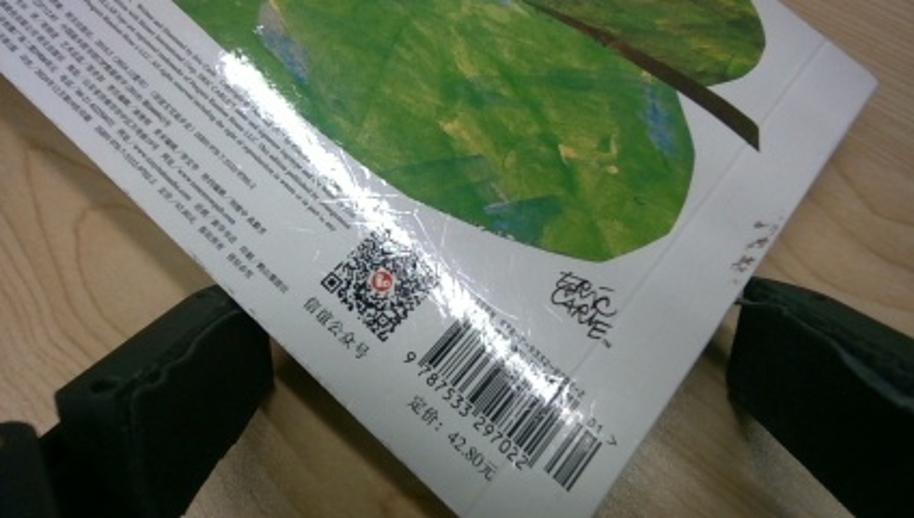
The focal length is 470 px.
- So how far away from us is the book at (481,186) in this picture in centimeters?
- 8cm
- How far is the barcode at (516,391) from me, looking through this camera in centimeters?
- 8cm
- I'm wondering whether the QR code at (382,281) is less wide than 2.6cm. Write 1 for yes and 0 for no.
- 1
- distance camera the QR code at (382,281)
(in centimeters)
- 8cm
